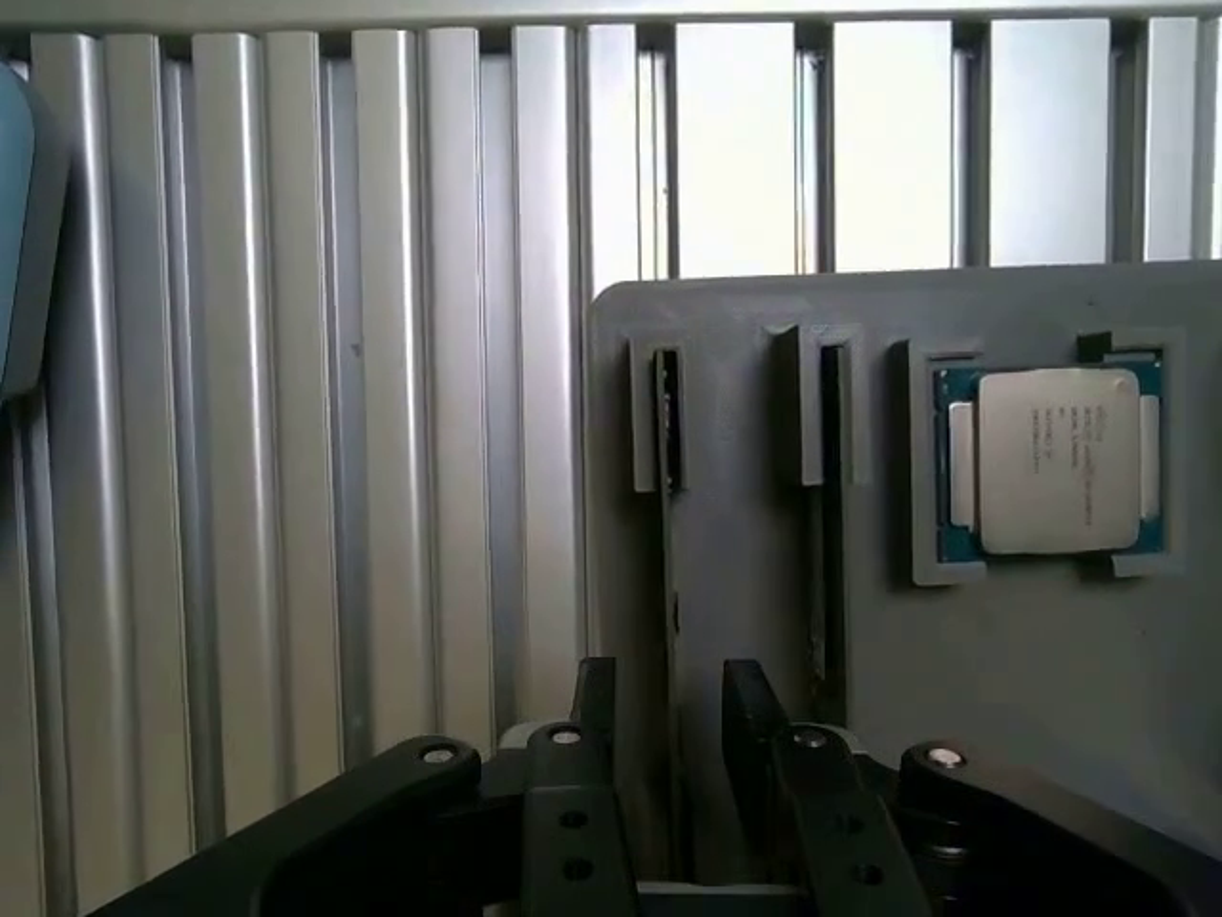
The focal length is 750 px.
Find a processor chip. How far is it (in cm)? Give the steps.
Location: (1058, 430)
Opposite edges: (1058, 369), (1058, 553)
Apparent size = 553 - 369 = 184 px
Actual size ≈ 4.2 cm
Depth = focal length · actual size / apparent size = 750 · 4.2 / 184 = 17.1 cm
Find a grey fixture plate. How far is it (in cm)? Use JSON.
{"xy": [1072, 667], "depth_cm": 18.6}
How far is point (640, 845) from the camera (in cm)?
18.8
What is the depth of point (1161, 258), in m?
0.190
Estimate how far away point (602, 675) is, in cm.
13.7
